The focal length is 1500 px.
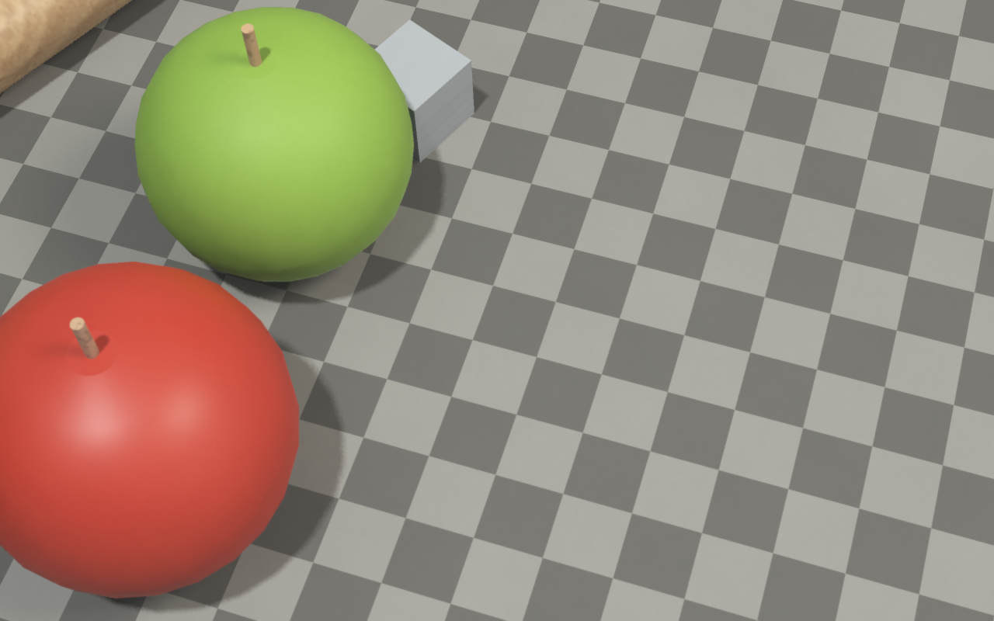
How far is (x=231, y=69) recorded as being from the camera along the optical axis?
0.303 metres

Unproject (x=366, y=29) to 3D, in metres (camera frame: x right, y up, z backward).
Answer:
(-0.033, 0.072, -0.381)

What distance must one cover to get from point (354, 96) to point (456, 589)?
103 mm

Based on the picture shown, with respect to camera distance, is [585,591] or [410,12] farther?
[410,12]

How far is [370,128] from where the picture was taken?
308mm

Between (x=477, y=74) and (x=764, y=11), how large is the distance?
0.076 metres

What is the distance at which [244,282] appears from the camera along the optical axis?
0.343 metres

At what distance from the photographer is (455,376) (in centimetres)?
32.9

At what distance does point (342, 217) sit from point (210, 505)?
7.1 cm

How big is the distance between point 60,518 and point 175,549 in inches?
0.83

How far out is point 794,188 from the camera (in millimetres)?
353

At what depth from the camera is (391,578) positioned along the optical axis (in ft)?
1.001

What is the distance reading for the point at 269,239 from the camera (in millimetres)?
307

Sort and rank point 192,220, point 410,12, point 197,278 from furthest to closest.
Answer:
point 410,12 → point 192,220 → point 197,278

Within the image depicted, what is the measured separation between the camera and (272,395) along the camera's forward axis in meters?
0.279

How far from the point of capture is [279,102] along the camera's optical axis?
300mm

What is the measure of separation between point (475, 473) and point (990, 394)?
0.113m

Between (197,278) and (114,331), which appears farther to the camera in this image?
(197,278)

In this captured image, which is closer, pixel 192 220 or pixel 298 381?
pixel 192 220

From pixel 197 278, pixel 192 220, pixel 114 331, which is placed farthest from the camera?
pixel 192 220

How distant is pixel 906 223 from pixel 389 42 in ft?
0.420

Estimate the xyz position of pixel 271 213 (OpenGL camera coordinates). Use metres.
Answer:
(-0.046, 0.020, -0.303)

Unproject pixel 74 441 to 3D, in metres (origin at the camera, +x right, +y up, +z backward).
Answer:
(-0.073, -0.023, -0.260)
